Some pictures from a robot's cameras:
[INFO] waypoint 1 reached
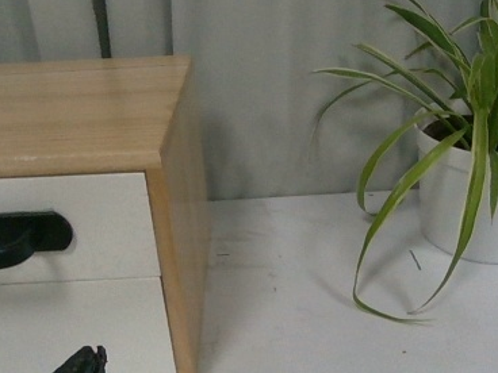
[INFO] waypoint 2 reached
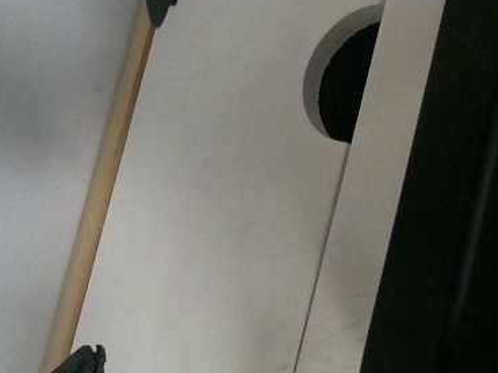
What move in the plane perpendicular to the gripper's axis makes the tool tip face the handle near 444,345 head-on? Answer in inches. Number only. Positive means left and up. [-1, 0]
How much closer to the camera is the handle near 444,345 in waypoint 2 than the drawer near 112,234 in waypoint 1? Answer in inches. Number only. 10
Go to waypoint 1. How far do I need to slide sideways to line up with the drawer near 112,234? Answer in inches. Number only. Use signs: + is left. 4
